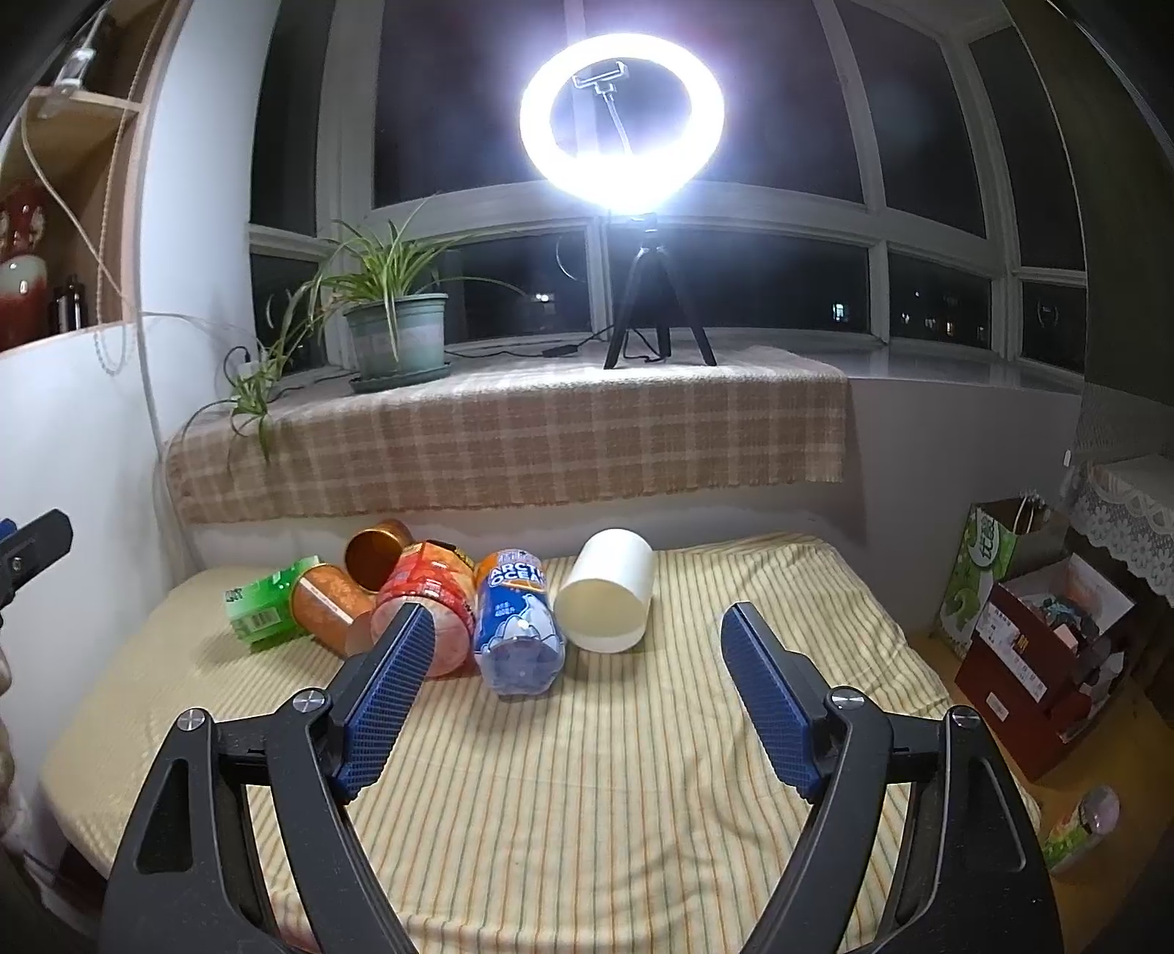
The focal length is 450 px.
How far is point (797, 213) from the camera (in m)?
1.00
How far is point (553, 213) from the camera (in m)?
1.00
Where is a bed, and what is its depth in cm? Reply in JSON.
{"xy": [661, 771], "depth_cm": 23.4}
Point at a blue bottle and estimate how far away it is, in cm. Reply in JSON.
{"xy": [516, 624], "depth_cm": 29.2}
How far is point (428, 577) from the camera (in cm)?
31.9
